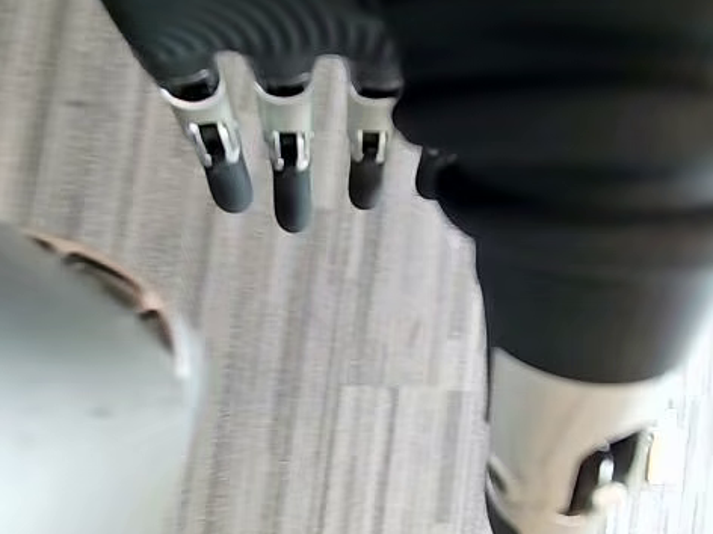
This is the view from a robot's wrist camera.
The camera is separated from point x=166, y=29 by 8.6 centimetres.
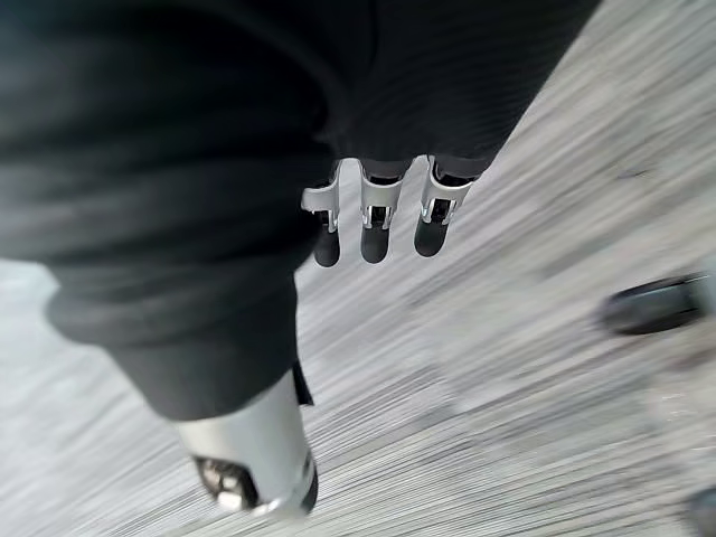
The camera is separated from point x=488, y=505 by 60.3 centimetres.
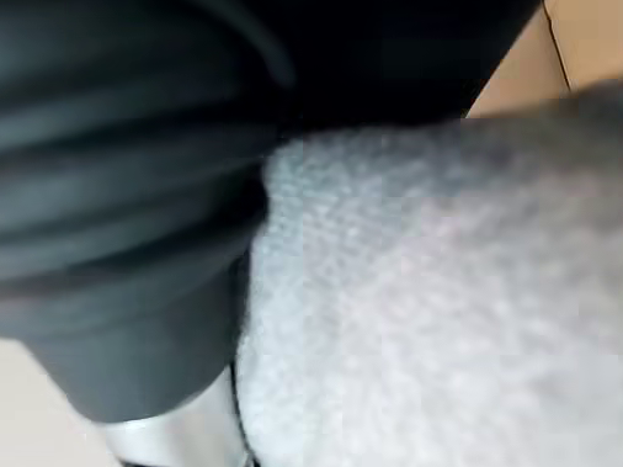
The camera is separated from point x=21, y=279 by 5.4 centimetres.
